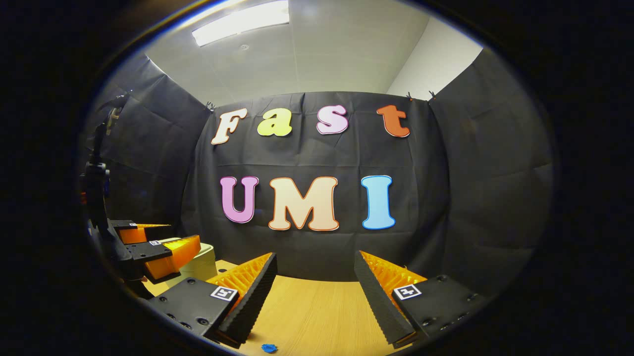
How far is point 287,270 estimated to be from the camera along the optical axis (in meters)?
0.208

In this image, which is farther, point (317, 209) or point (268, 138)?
point (268, 138)

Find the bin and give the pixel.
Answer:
[200, 264]

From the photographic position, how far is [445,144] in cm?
19.1

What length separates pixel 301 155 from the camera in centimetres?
22.7

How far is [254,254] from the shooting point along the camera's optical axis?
0.216 metres

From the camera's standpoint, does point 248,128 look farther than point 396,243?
Yes

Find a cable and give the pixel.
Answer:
(99, 141)

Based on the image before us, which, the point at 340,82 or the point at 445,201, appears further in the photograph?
the point at 340,82

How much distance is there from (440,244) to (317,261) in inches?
7.46

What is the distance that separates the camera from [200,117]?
0.861 ft

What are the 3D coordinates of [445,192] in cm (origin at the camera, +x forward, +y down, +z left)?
(17.8, 1.8, -19.0)

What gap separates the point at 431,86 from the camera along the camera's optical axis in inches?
11.07

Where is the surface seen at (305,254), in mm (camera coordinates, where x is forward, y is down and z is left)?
(201, 116, 17)

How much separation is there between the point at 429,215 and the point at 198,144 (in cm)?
45.8

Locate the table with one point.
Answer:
(312, 311)

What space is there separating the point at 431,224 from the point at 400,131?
16.8cm

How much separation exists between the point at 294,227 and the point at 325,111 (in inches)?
8.32

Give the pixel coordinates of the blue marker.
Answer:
(269, 348)

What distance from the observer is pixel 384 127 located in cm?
22.0

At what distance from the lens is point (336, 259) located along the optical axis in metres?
0.195
